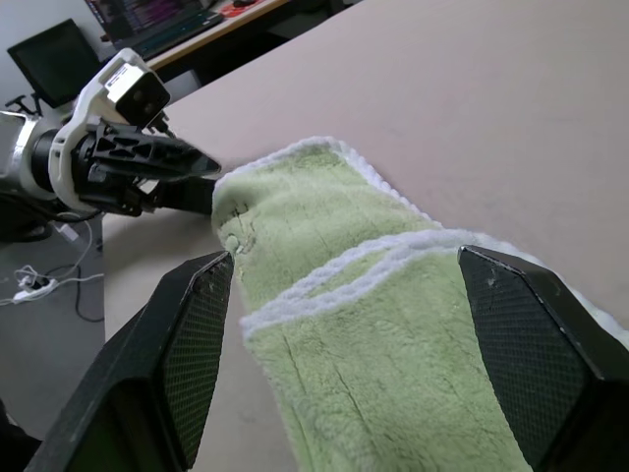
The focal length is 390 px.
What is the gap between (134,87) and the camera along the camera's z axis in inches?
10.84

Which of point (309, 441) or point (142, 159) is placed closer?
point (309, 441)

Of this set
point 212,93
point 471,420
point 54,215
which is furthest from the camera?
point 212,93

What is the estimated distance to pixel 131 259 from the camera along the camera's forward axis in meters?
0.296

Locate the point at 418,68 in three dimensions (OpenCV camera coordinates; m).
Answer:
(0.094, -0.155, 0.349)

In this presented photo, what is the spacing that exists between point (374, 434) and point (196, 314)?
90mm

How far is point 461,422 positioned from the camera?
0.419ft

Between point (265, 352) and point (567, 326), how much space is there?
0.129 metres

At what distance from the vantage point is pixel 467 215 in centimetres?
20.3

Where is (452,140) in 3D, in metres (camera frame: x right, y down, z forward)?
(0.090, -0.065, 0.254)

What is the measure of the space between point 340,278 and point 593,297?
0.102m

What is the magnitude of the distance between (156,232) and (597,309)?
28.7 centimetres

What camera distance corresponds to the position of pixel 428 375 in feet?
0.465

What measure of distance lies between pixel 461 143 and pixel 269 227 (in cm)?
13.5

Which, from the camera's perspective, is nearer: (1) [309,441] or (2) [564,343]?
(2) [564,343]

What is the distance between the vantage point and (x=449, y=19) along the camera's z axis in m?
0.403

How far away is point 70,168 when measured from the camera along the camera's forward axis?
257 millimetres

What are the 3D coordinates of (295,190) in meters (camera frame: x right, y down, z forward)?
(-0.012, -0.031, 0.245)

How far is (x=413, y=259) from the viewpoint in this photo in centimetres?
17.4

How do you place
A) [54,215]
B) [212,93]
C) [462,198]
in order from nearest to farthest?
1. [462,198]
2. [54,215]
3. [212,93]

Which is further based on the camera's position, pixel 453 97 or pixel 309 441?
pixel 453 97

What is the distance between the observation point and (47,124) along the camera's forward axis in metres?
0.279

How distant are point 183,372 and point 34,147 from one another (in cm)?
28.2
